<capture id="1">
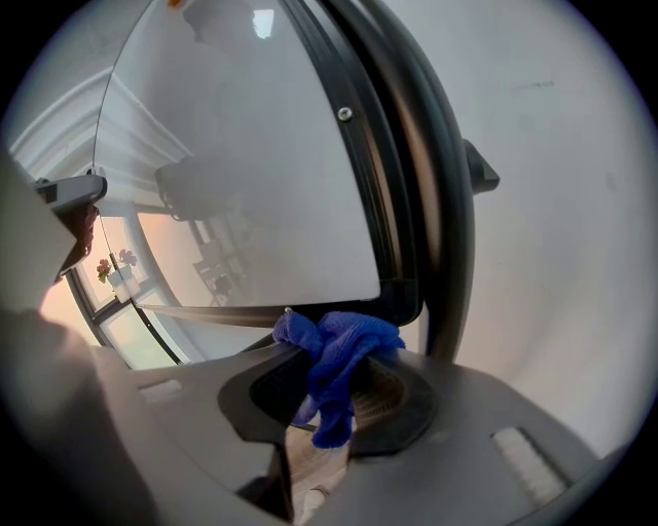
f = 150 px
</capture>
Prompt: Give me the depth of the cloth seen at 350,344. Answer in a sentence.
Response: The cloth seen at 350,344 sits about 83 mm away.

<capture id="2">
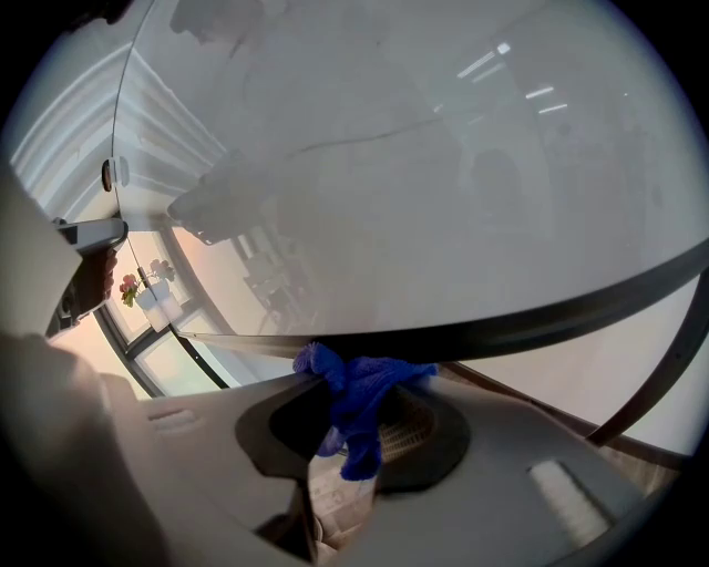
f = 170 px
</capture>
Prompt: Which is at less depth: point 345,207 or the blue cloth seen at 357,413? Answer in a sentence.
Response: Point 345,207 is in front.

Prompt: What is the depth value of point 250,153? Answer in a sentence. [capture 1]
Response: Point 250,153 sits about 69 mm away.

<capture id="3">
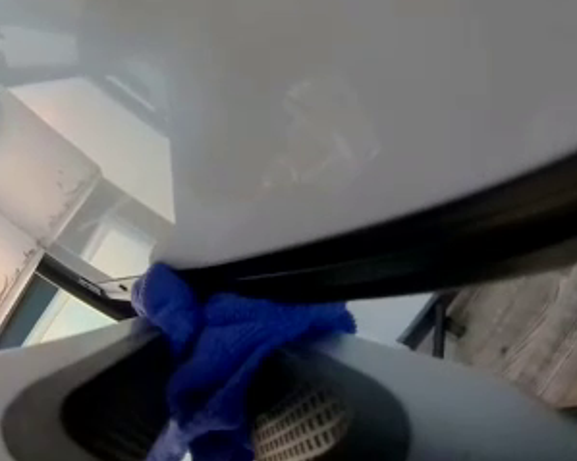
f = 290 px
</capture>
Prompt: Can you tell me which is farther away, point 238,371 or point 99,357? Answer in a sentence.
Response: Point 238,371, it's more distant.

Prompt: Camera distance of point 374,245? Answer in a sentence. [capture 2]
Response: Its depth is about 61 mm.

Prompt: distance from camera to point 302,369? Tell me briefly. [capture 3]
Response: Depth: 83 mm.

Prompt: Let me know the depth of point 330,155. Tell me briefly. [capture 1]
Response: Roughly 61 mm.

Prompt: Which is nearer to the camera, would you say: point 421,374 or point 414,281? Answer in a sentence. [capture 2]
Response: It's point 414,281.

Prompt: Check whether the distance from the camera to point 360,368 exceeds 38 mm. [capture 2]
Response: yes

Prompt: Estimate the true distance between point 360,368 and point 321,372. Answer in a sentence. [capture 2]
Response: I get 22 mm.

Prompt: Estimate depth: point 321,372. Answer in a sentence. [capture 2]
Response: Point 321,372 sits about 89 mm away.

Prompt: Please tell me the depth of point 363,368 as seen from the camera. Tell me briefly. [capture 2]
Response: About 89 mm from the camera.

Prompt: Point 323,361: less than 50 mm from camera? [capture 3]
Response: no

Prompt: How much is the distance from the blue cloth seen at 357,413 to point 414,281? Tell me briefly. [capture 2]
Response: Looks like 85 mm.

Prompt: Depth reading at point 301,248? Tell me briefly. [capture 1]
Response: Looks like 85 mm.

